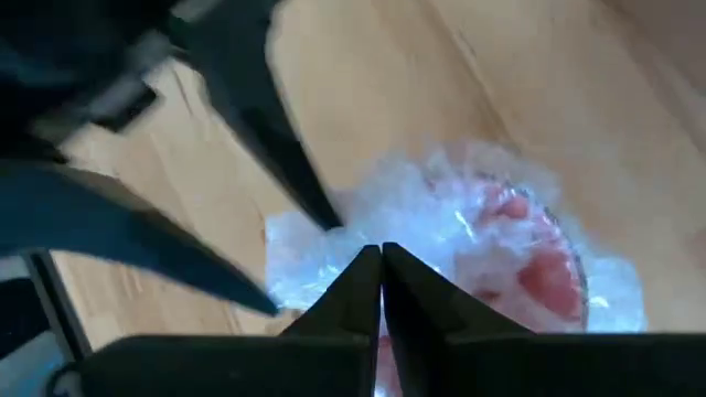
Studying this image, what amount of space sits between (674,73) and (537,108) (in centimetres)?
8.5

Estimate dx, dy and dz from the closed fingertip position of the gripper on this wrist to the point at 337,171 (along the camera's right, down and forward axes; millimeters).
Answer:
(-21, -36, 116)

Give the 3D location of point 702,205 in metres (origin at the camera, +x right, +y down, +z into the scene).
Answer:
(0.205, 0.003, 0.208)

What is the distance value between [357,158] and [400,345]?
0.155 metres

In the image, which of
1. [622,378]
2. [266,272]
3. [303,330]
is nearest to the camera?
[622,378]

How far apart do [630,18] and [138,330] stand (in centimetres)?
36.9

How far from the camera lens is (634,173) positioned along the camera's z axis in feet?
0.697

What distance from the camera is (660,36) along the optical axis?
220mm

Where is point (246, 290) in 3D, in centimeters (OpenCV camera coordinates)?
(-3.0, 2.6, 10.1)

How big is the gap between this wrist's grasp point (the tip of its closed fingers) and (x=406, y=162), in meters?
0.123

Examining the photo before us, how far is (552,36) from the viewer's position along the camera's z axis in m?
0.225

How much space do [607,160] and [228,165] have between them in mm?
236

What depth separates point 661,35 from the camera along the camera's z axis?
22.0cm

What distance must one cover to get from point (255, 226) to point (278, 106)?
0.459 feet

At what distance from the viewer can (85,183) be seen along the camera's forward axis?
0.083m

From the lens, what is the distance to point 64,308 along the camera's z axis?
0.235 m

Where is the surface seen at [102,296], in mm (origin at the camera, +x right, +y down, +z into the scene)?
(-164, 63, 230)

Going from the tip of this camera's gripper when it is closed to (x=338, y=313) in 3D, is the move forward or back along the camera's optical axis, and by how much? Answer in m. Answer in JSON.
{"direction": "back", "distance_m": 0.046}

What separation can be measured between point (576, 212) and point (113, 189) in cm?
23.0

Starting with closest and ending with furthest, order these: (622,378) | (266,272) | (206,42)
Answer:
(622,378) → (206,42) → (266,272)

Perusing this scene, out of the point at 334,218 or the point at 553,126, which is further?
the point at 553,126

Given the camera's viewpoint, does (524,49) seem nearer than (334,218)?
No

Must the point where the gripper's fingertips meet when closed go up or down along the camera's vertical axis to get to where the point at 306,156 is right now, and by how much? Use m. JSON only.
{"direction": "up", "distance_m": 0.031}

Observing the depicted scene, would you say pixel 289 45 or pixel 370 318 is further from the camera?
pixel 289 45

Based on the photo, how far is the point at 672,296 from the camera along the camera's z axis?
203 millimetres

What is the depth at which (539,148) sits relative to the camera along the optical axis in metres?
0.218

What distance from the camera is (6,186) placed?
7.6 centimetres
